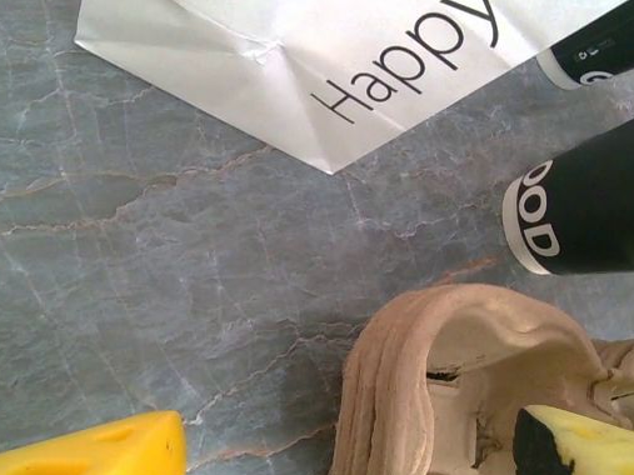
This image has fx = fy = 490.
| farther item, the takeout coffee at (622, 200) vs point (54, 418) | the takeout coffee at (622, 200) |
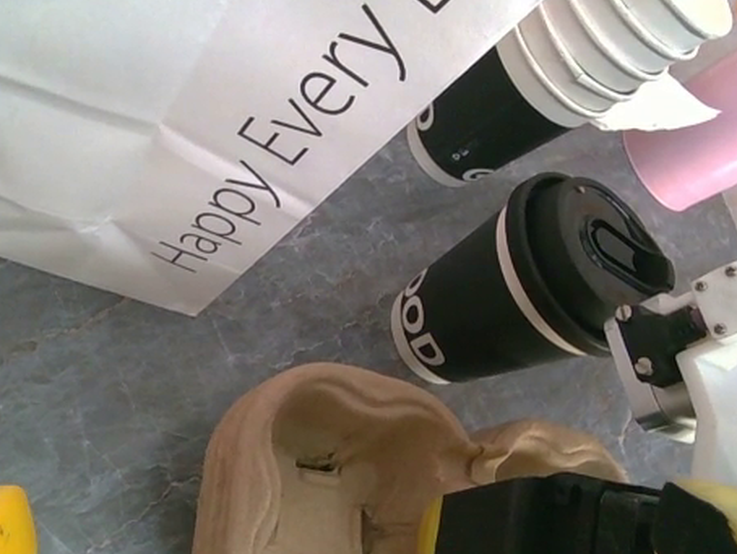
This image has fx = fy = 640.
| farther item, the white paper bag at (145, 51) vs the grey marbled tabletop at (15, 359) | the grey marbled tabletop |
